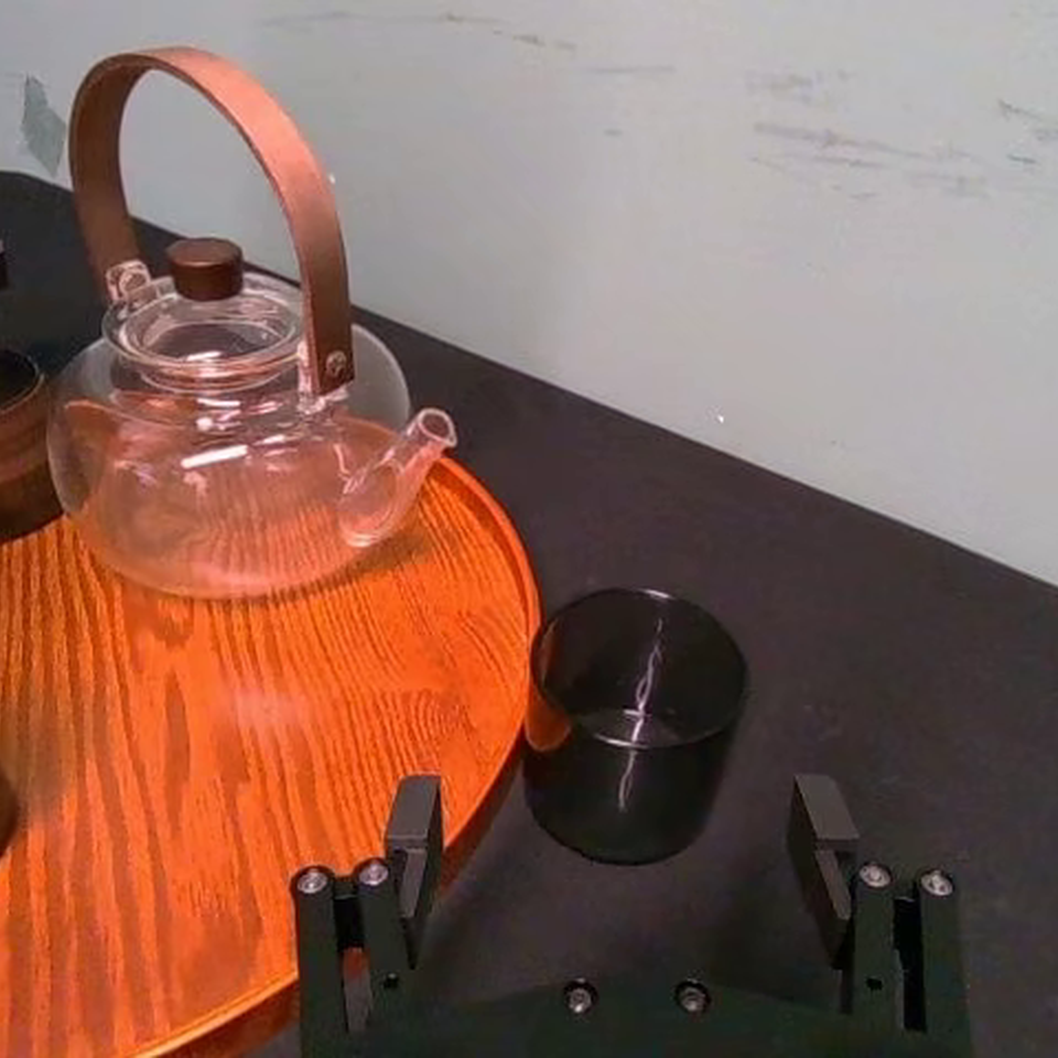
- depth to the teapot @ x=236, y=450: 0.306 m
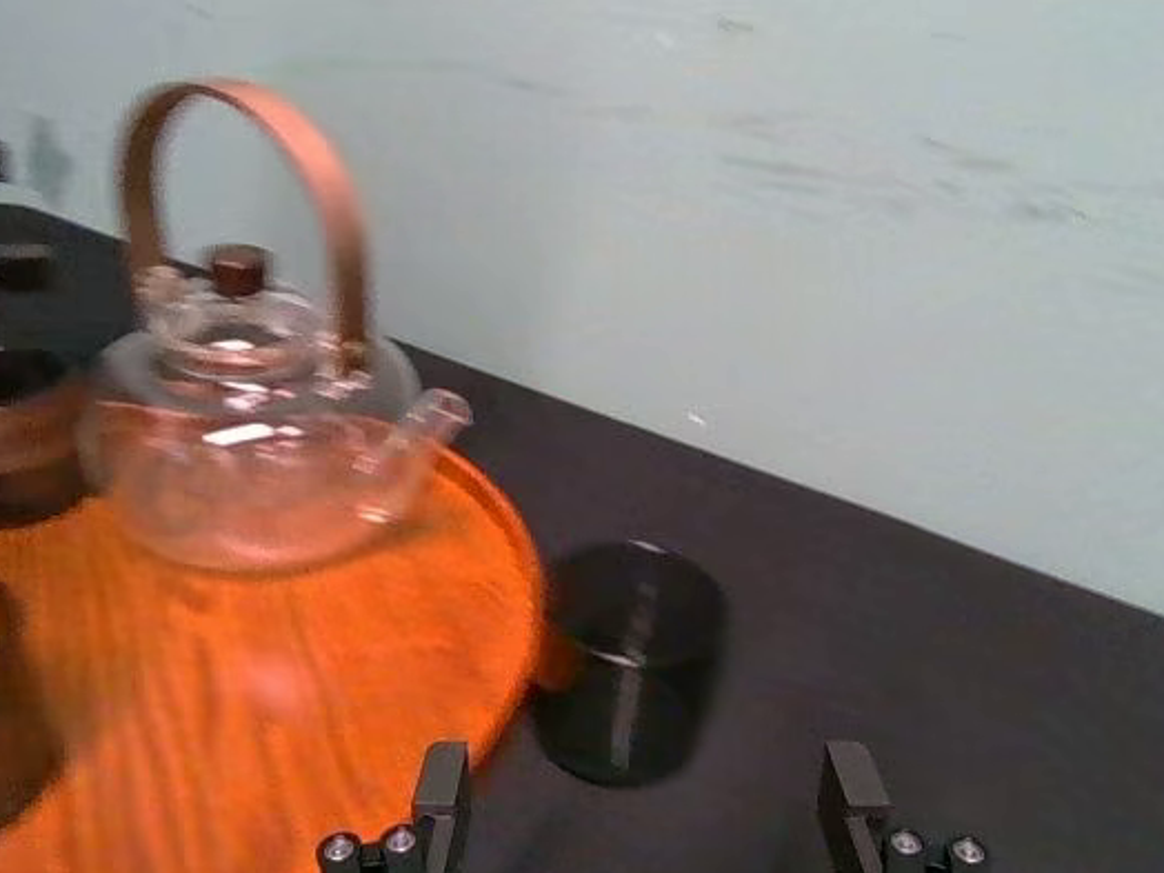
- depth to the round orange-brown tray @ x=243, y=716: 0.302 m
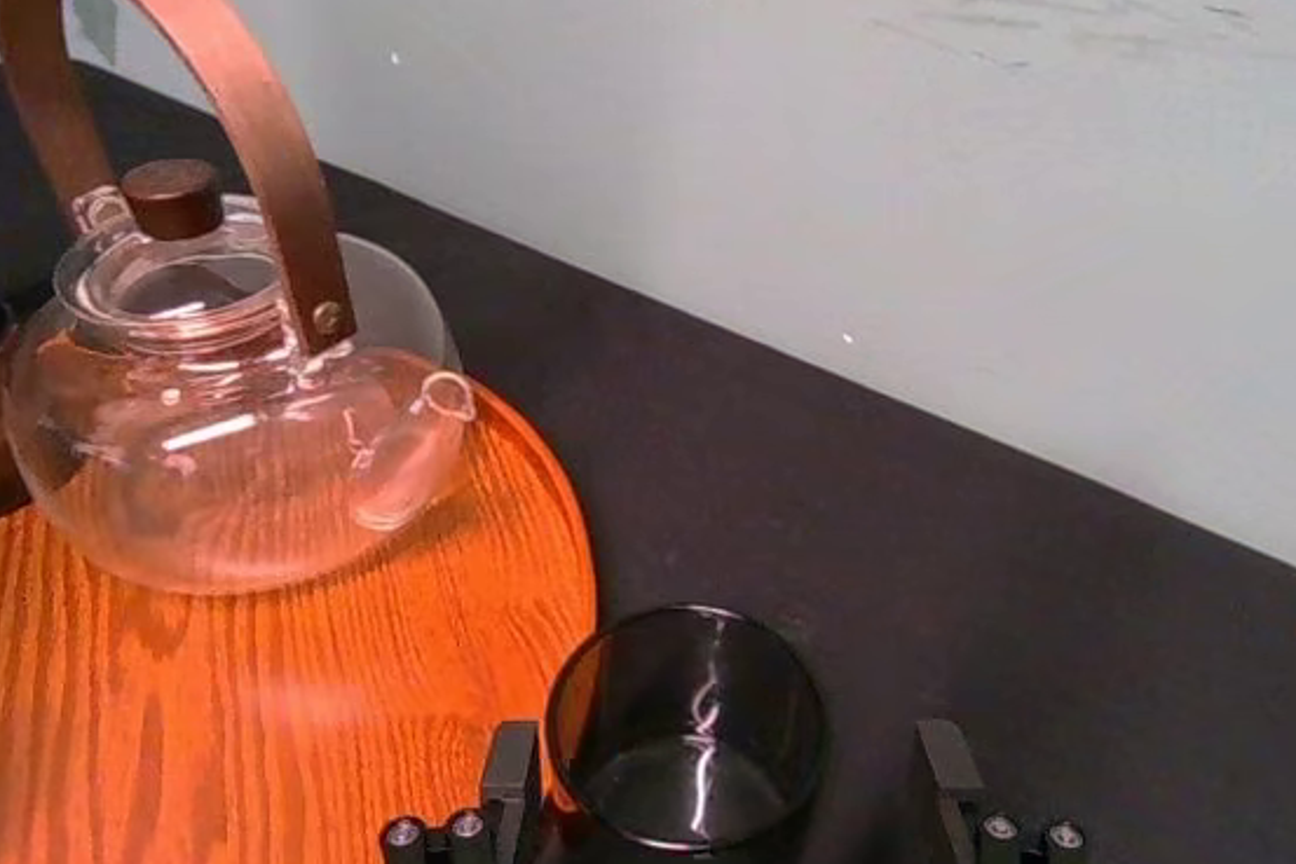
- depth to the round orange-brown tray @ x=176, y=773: 0.256 m
